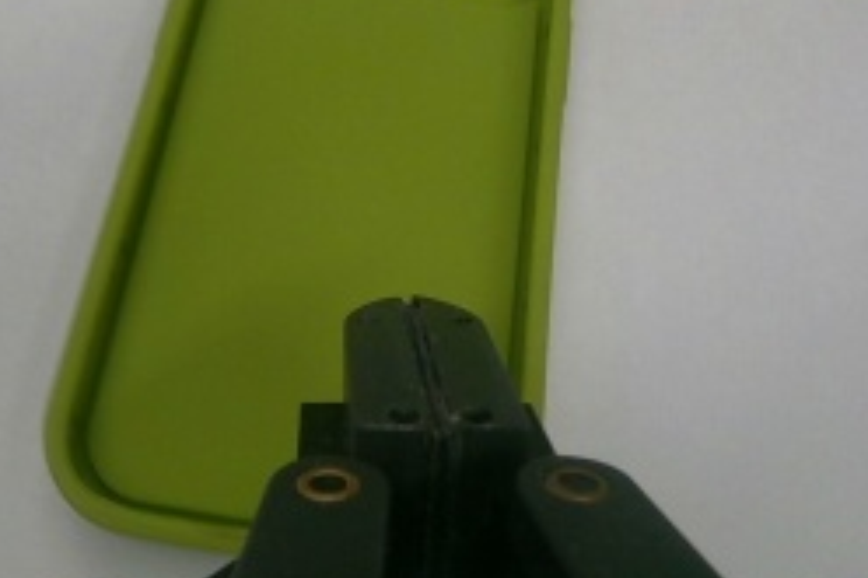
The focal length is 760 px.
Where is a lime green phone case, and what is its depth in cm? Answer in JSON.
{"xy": [337, 180], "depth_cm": 14.3}
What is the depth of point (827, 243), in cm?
14.5
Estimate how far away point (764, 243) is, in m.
0.145
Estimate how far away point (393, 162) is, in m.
0.145
